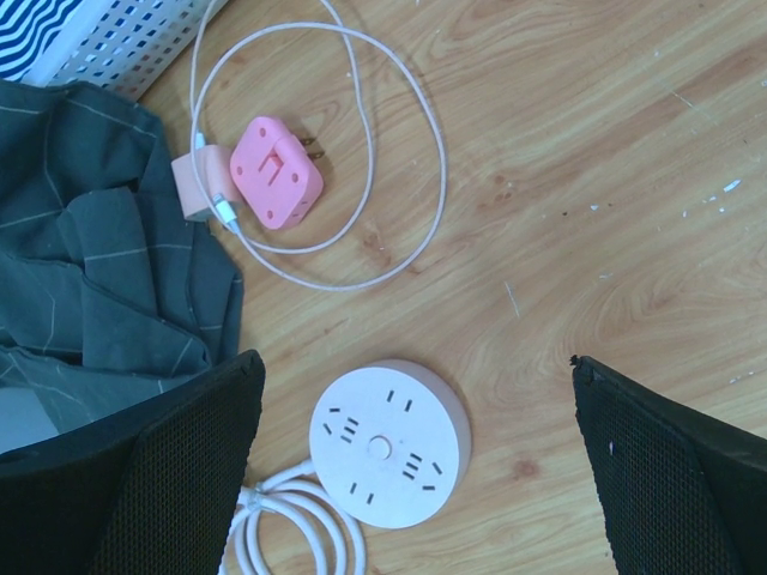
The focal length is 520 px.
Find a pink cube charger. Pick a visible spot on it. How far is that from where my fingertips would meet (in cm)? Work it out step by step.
Where the fingertips would meet: at (416, 357), depth ≈ 14.9 cm
Pink cube charger: at (273, 173), depth ≈ 34.1 cm
Ahead = object depth - fingertip depth = 34.1 - 14.9 = 19.2 cm
Right of the fingertips ≈ -9.5 cm
Down from the fingertips ≈ -9.7 cm
Straight-line distance = √(ahead² + right² + down²) = √(19.2² + (-9.5)² + (-9.7)²) = 23.5 cm
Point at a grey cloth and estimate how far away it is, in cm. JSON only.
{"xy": [97, 302], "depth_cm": 32.4}
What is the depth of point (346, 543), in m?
0.359
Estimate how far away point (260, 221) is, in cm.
35.6
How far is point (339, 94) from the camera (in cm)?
35.0
